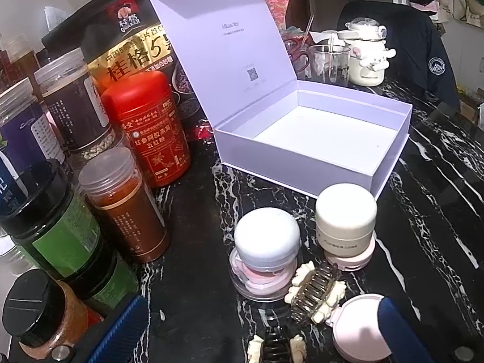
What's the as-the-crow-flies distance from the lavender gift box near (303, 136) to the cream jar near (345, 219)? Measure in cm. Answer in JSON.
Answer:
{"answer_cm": 25.0}
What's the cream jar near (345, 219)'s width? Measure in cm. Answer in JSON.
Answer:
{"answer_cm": 5.0}
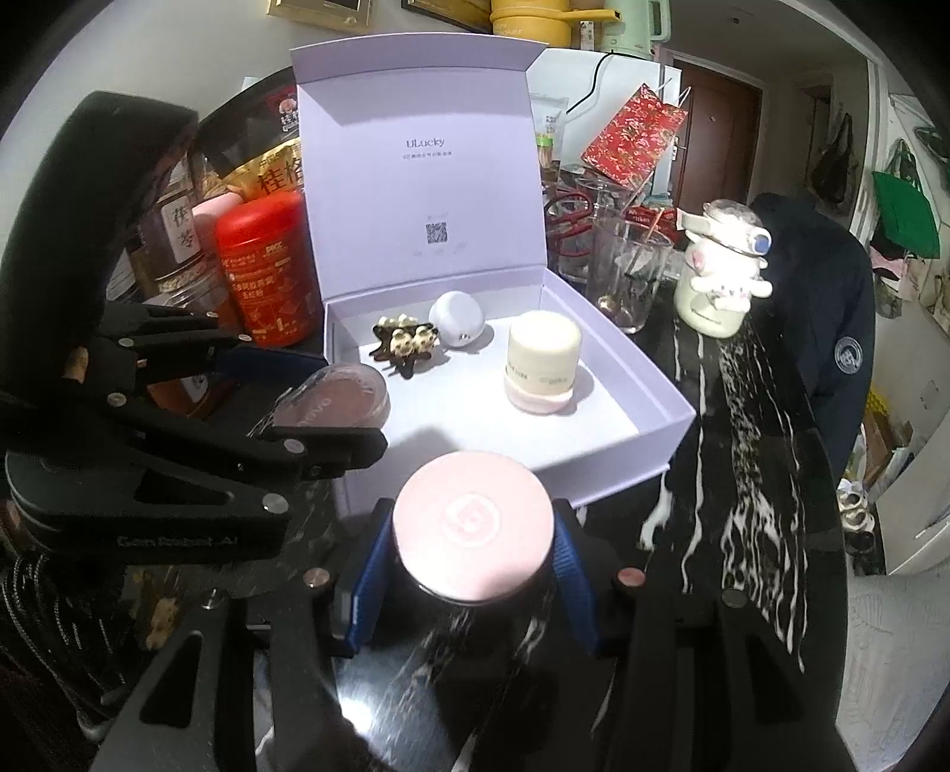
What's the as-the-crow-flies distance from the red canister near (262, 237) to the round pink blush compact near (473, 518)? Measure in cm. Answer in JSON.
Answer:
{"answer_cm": 31.3}
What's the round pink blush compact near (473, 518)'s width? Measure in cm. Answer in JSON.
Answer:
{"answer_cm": 4.8}
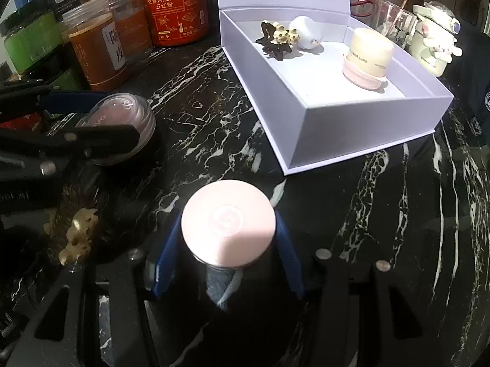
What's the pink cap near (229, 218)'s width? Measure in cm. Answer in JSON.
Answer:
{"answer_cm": 4.9}
